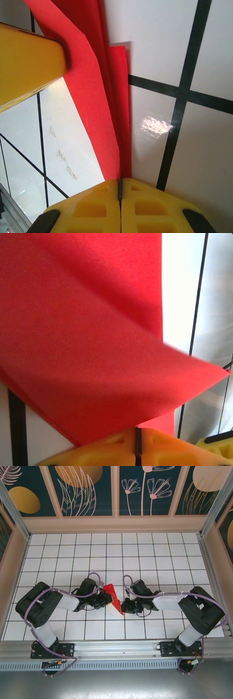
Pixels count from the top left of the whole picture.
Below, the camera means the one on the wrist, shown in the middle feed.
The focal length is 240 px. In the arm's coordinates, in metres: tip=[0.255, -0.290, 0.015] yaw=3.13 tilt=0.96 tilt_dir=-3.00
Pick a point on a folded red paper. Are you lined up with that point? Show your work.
Folded red paper: at (51, 313)
Spot straight below the gripper: (124, 432)
Offset right in the picture: about -0.029 m
Offset up in the picture: about 0.053 m
Picture right, in the arm's axes = (cos(yaw), sin(yaw)) = (cos(3.13), sin(3.13)) = (-1.000, 0.012)
Picture up, in the arm's axes = (-sin(yaw), cos(yaw)) = (-0.012, -1.000)
Move = offset right * picture right + offset up * picture up = -0.029 * (-1.000, 0.012) + 0.053 * (-0.012, -1.000) = (0.028, -0.053) m
Goal = tip + move = (0.255, -0.290) + (0.028, -0.053) = (0.283, -0.343) m
Distance to move = sqrt(0.028^2 + (-0.053)^2) = 0.060 m
Lined up (within 0.02 m)? 0.060 >= 0.02, so no
